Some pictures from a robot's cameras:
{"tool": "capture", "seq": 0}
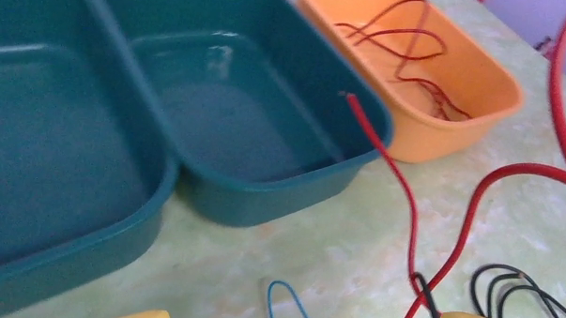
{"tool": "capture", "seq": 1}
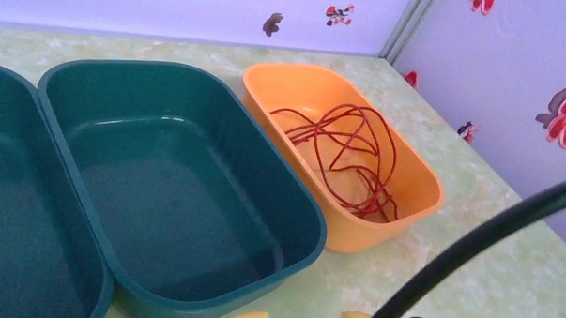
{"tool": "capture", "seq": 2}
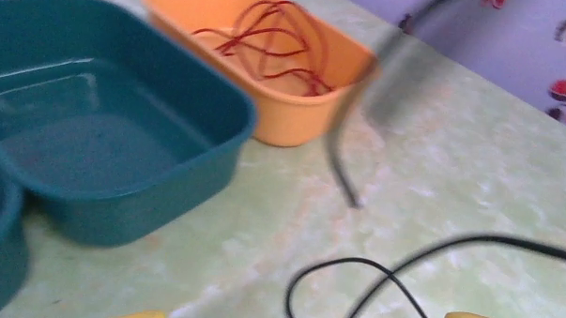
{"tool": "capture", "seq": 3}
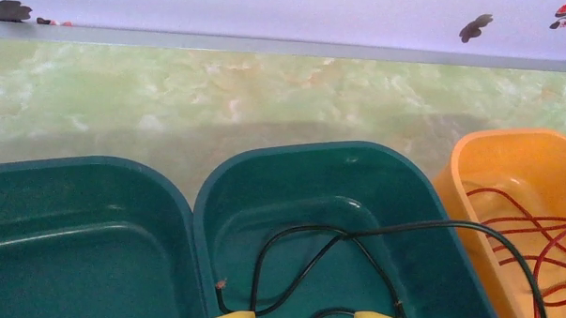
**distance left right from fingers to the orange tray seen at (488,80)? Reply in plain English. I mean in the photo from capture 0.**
I'd say 188 mm right.

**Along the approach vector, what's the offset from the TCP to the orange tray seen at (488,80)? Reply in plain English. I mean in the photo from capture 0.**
That'd be 323 mm.

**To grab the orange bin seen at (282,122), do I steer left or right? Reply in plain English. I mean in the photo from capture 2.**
Left!

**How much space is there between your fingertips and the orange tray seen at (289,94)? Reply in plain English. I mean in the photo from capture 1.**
Approximately 413 mm.

